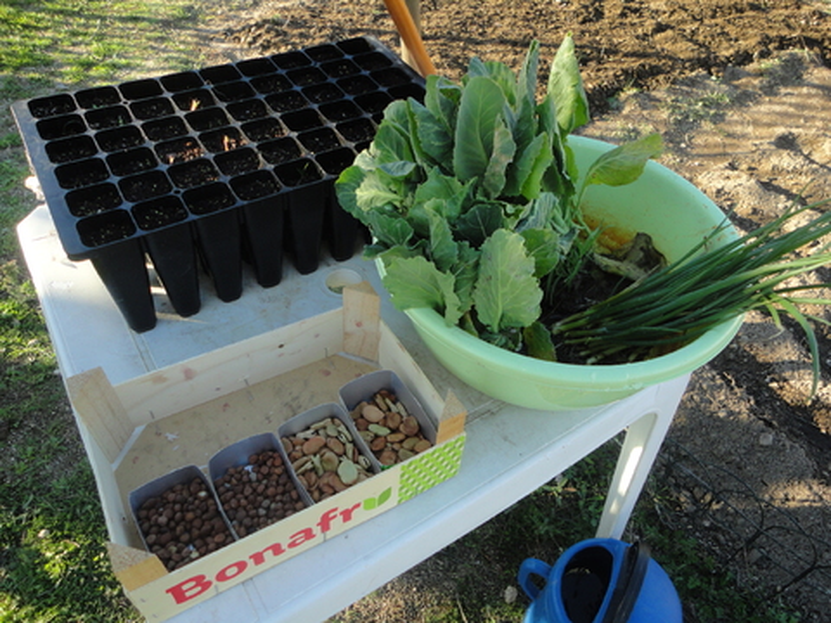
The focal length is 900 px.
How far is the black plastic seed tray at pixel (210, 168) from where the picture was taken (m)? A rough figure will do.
About 1.11m
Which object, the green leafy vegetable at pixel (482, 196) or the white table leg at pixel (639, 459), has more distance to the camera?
The white table leg
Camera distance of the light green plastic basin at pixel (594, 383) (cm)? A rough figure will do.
About 85cm
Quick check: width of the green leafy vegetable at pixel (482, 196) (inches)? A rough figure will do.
About 12in
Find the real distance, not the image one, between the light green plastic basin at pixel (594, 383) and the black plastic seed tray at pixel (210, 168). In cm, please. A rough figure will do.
About 55cm
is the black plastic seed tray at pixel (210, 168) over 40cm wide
No
